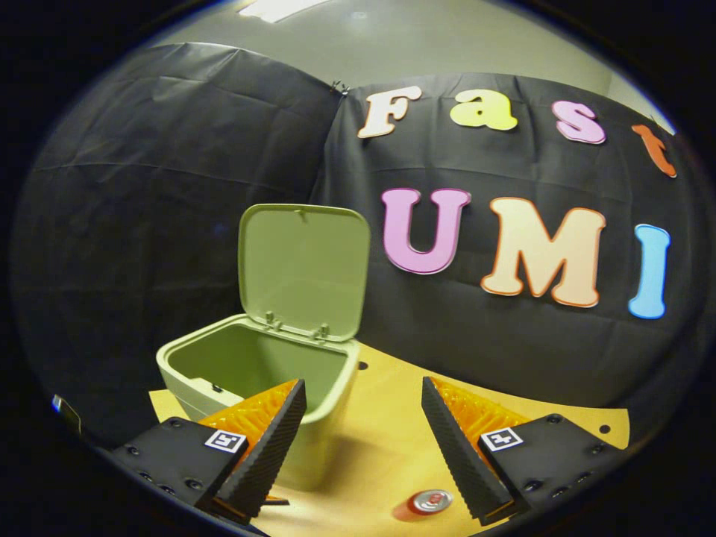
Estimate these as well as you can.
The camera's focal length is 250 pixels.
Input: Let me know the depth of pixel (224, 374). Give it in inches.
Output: 11.2
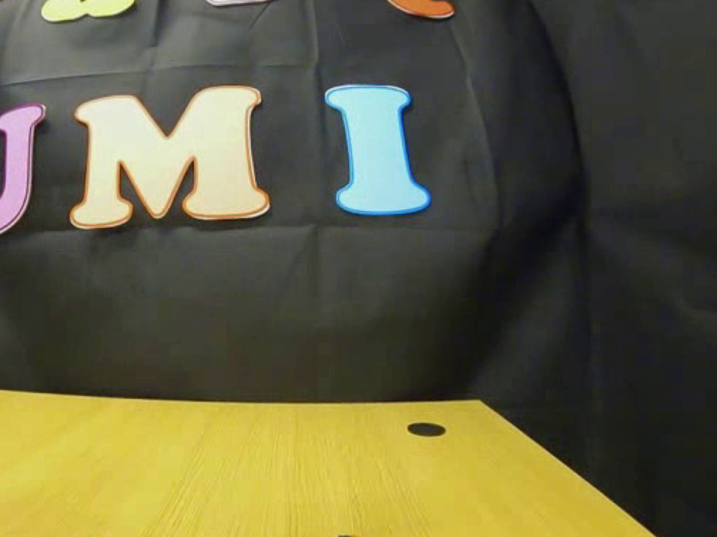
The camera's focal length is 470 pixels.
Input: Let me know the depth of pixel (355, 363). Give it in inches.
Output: 31.9
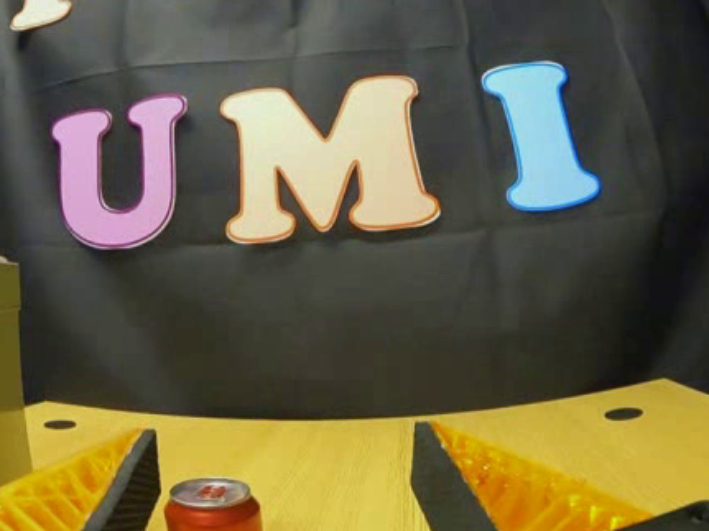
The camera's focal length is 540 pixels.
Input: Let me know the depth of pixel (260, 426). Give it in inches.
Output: 33.4
